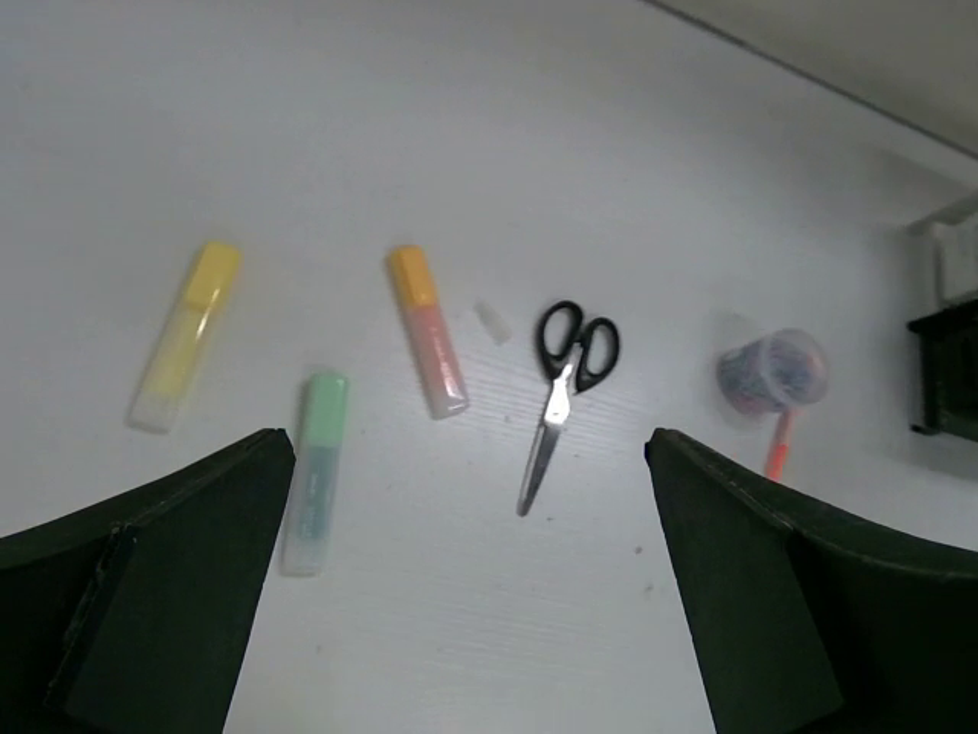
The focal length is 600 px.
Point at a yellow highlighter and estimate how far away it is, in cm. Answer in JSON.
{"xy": [174, 360], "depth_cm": 34.6}
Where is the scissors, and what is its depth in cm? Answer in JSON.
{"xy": [569, 363], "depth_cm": 43.0}
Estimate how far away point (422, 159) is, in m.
0.438
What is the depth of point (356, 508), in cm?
36.6
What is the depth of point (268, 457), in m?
0.135
